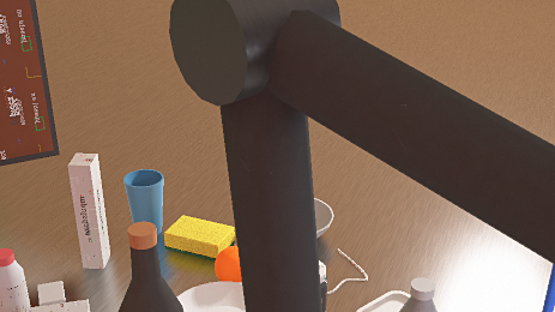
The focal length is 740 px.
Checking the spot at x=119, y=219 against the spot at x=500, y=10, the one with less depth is the spot at x=119, y=219.
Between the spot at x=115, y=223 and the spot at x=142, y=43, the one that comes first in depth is the spot at x=115, y=223.
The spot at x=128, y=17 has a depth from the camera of 2.62 m.
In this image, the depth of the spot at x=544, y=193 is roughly 0.46 m.
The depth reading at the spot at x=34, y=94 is 1.27 m.
